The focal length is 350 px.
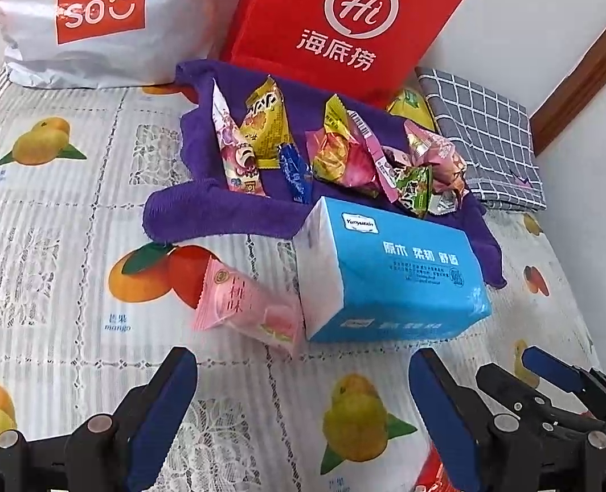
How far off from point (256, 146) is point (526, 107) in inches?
26.80

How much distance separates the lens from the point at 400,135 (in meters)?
0.452

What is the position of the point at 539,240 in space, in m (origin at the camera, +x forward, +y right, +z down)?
(0.532, 0.429, -0.015)

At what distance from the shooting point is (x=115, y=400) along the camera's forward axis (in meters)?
0.165

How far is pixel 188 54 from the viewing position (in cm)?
32.1

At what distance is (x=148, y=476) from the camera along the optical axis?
65mm

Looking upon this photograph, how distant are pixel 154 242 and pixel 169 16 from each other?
0.711ft

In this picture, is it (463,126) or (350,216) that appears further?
(463,126)

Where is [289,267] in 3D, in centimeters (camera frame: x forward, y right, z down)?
(27.2, -1.0, 1.7)

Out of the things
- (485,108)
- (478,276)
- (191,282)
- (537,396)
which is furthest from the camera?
(485,108)

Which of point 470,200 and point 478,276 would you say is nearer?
point 478,276

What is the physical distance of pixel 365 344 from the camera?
0.849 ft

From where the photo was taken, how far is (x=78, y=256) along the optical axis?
20.3 cm

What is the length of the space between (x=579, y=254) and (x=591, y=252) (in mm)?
32

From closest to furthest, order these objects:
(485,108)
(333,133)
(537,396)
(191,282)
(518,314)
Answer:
(537,396)
(191,282)
(333,133)
(518,314)
(485,108)

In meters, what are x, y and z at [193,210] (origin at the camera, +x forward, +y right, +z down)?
(0.234, -0.075, -0.025)

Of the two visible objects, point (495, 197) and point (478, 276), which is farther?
point (495, 197)

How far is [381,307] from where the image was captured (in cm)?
21.7

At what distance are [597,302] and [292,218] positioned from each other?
0.719 meters

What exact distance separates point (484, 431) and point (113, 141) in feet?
1.060

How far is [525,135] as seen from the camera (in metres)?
0.609

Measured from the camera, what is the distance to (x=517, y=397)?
0.523ft

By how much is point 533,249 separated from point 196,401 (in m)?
0.562
